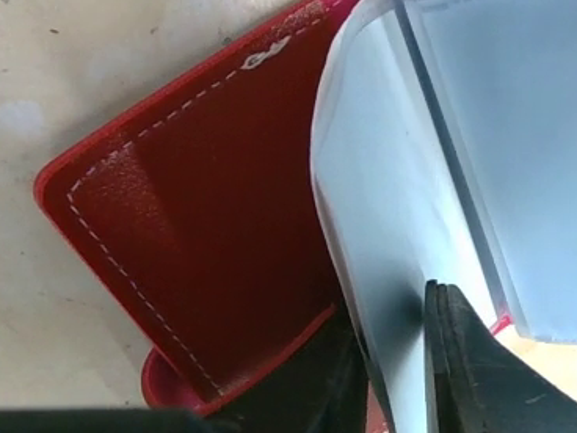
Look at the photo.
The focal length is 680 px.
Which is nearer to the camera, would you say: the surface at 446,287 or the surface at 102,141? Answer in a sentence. The surface at 102,141 is nearer the lens.
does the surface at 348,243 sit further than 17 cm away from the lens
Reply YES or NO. NO
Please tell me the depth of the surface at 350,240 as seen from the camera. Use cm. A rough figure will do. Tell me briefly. Somewhere near 12 cm.
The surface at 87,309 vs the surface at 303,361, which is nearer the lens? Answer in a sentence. I'd say the surface at 303,361.
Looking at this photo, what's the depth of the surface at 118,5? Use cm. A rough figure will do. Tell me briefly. Around 11 cm.
